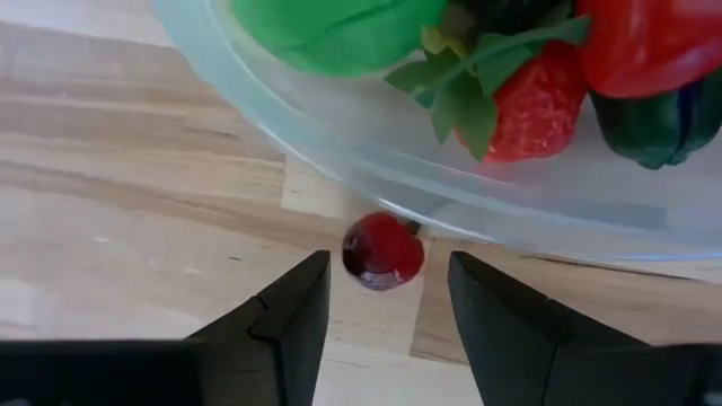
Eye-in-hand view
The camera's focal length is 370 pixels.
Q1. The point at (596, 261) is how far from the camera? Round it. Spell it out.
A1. eleven centimetres

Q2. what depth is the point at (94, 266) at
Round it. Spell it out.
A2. twelve centimetres

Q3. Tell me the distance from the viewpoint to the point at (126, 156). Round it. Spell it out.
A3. eleven centimetres

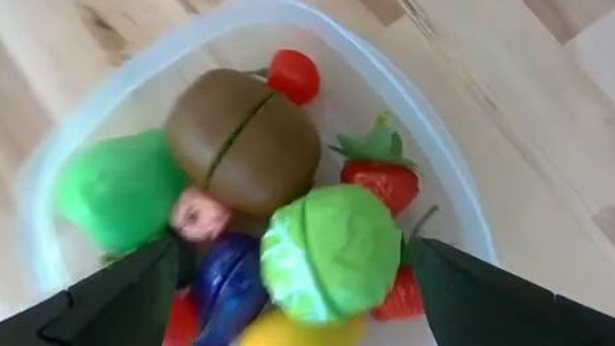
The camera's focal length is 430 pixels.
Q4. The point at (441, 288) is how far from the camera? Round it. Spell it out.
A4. ten centimetres

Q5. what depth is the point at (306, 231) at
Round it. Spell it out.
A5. fourteen centimetres

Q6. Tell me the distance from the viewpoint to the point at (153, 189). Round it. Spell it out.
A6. seventeen centimetres

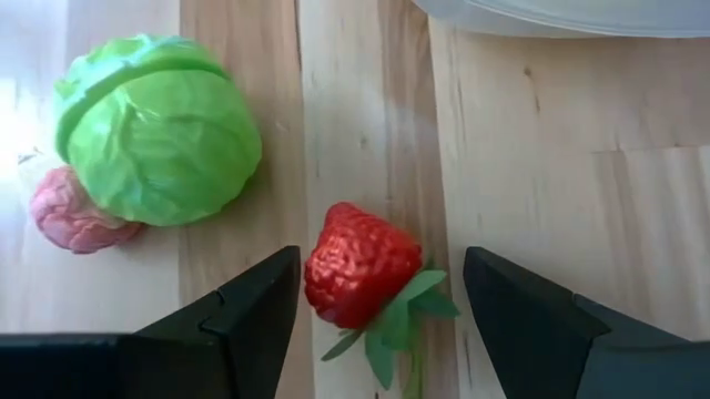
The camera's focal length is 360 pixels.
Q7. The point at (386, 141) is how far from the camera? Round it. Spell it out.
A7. eleven centimetres

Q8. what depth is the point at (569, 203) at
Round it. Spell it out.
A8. eleven centimetres

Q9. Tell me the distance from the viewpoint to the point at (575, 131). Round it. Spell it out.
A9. eleven centimetres

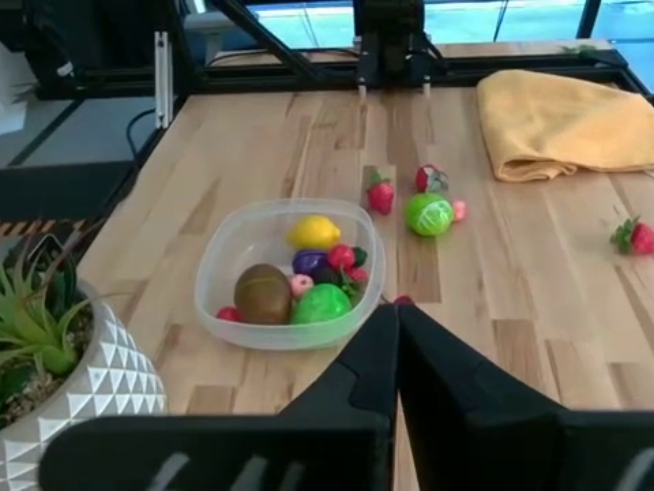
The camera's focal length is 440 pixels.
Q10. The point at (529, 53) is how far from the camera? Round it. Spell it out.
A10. seventy-six centimetres

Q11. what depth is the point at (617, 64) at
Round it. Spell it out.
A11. sixty-nine centimetres

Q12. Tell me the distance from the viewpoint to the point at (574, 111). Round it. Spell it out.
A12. fifty-six centimetres

